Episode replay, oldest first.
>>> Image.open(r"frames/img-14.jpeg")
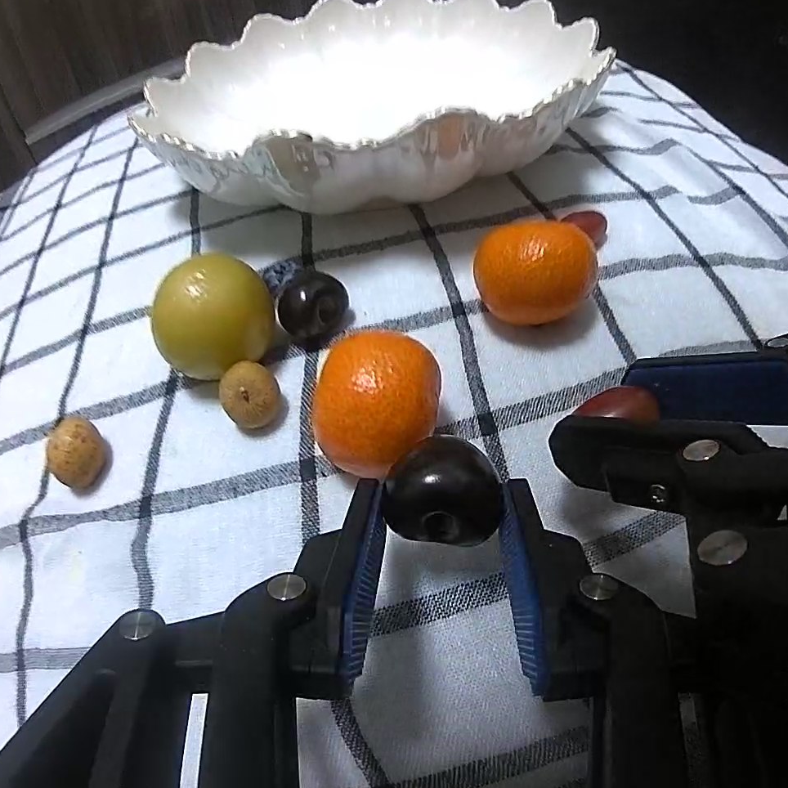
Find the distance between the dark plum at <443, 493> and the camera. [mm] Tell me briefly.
The depth of the dark plum at <443, 493> is 107mm.
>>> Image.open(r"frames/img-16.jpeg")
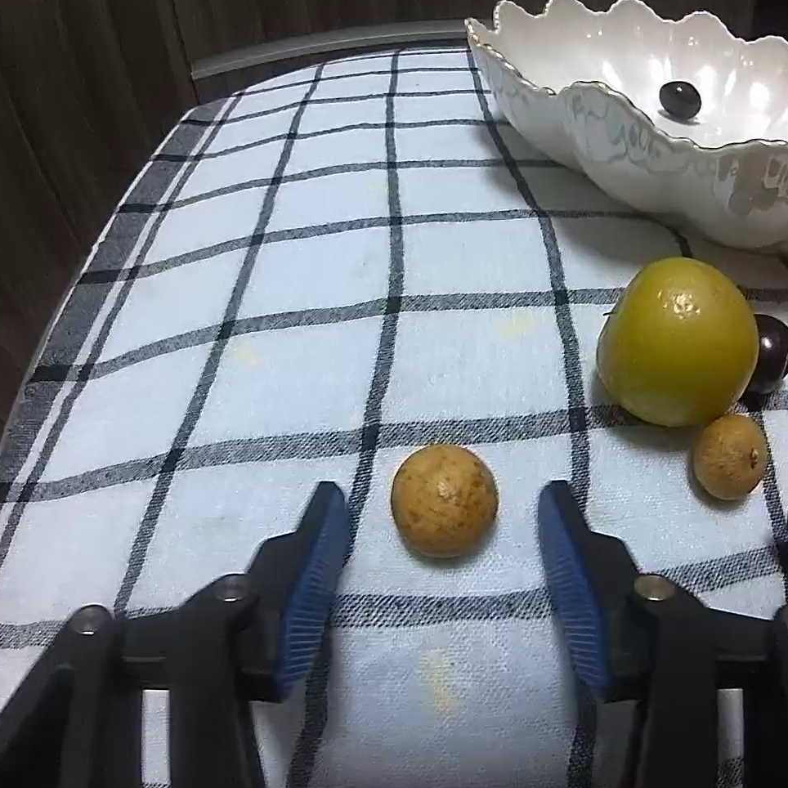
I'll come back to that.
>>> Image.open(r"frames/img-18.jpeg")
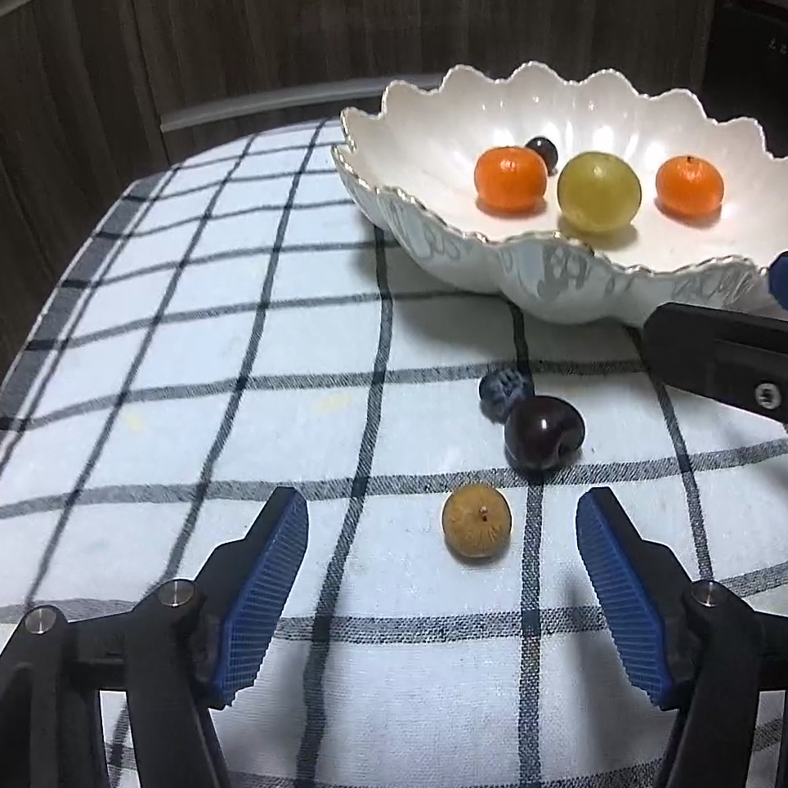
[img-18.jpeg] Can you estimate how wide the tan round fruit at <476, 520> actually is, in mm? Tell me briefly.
To fit around the tan round fruit at <476, 520>, the fingers should spread 21mm.
